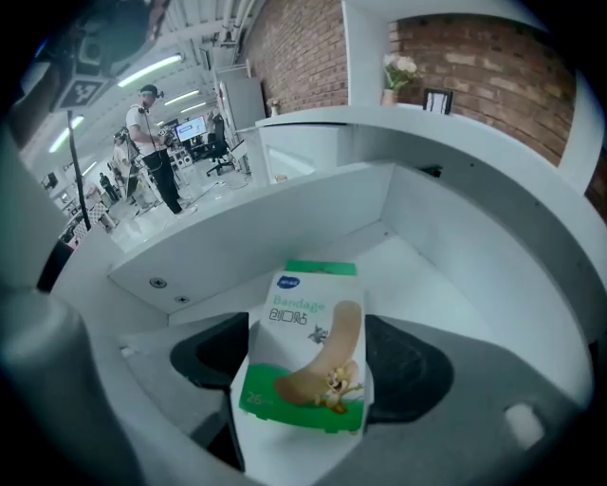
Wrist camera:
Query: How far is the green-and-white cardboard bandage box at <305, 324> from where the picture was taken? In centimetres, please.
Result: About 8.3 centimetres.
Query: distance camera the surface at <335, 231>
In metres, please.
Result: About 0.146 metres.
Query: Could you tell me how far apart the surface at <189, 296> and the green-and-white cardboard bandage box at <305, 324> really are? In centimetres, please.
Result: About 11.5 centimetres.
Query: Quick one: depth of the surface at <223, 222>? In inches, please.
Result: About 3.4 inches.
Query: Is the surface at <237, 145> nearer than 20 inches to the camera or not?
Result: No.
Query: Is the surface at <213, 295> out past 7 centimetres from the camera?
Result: Yes.
